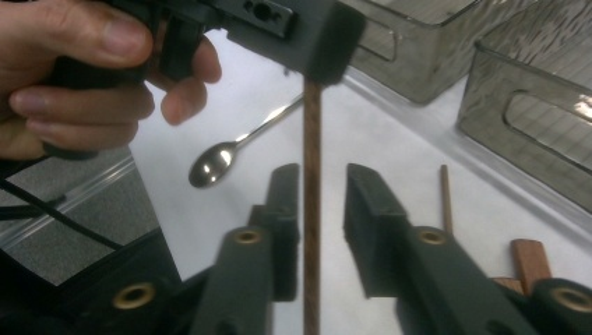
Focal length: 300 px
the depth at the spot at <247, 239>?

Roughly 2.9 inches

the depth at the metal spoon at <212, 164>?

Roughly 10.8 inches

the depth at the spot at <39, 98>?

Roughly 5.6 inches

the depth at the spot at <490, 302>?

Roughly 2.0 inches

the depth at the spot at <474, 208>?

Roughly 8.1 inches

